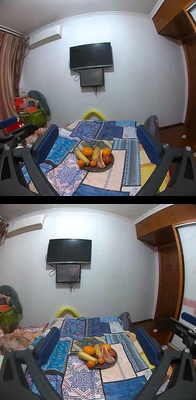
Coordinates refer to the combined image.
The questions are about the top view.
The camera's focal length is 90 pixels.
Out of the spot at pixel [113, 125] and the patchwork quilt @ [63, 175], the one further from the camera is the spot at pixel [113, 125].
From the viewpoint of this photo, the spot at pixel [132, 82] is 149.9 centimetres away.
Looking through the camera, the spot at pixel [111, 126] is about 80.4 centimetres away.
Along the camera's viewing axis, the dark plate @ [99, 169] is 34.4 centimetres out.
The spot at pixel [30, 141] lies at roughly 73.6 centimetres from the camera.
Comparing how far the spot at pixel [88, 174] and the spot at pixel [159, 118] are from the camera, the nearer is the spot at pixel [88, 174].
Straight-line distance, the patchwork quilt @ [63, 175] to the spot at pixel [88, 174]: 12.2 centimetres.
